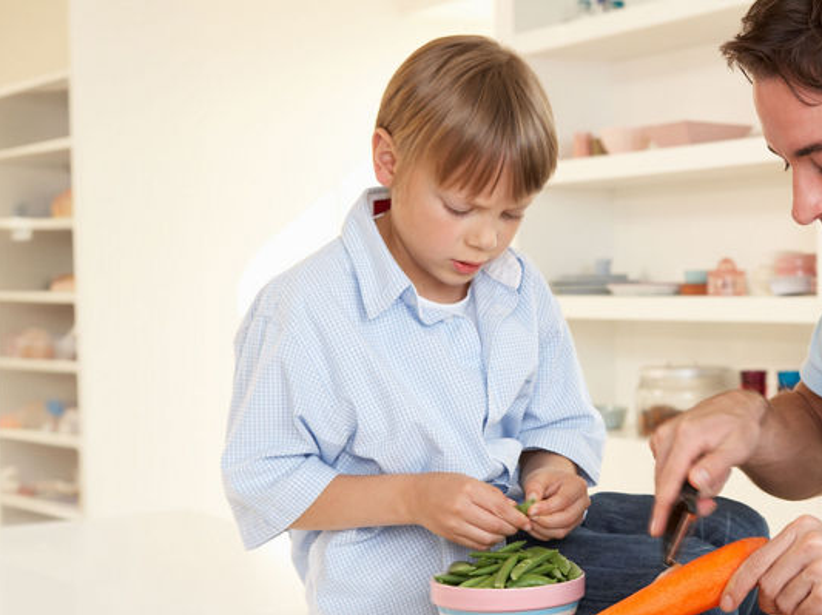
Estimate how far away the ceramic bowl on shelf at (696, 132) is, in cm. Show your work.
Edge pixels: (643, 139), (751, 126)
Real size ~ 23.7 cm
Size in pixels = sqrt((751 - 643)**2 + (139 - 126)**2) = 109 px
Focal length ~ 1470 px
Distance = focal length * real size / size in pixels = 1470 * 23.7 / 109 = 319.6 cm
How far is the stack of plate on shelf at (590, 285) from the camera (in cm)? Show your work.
Edge pixels: (548, 282), (629, 282)
Real size ~ 19.7 cm
Size in pixels = 629 - 548 = 81 px
Distance = focal length * real size / size in pixels = 1470 * 19.7 / 81 = 357.5 cm
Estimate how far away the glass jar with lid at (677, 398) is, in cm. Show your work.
Edge pixels: (635, 429), (736, 374)
Real size ~ 26.4 cm
Size in pixels = sqrt((736 - 635)**2 + (429 - 374)**2) = 115 px
Distance = focal length * real size / size in pixels = 1470 * 26.4 / 115 = 337.5 cm
